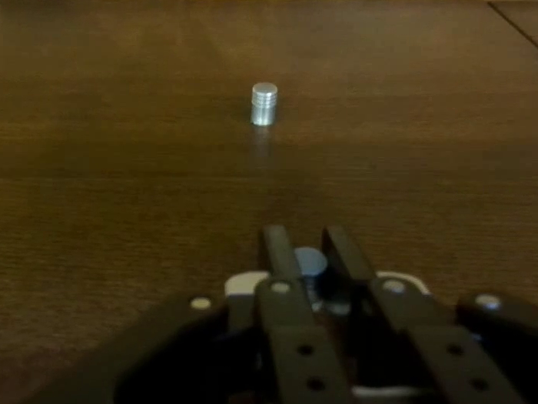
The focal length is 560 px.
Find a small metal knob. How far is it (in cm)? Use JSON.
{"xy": [263, 91], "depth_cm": 26.4}
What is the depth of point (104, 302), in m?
0.18
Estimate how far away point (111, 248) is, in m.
0.20
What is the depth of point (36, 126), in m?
0.27
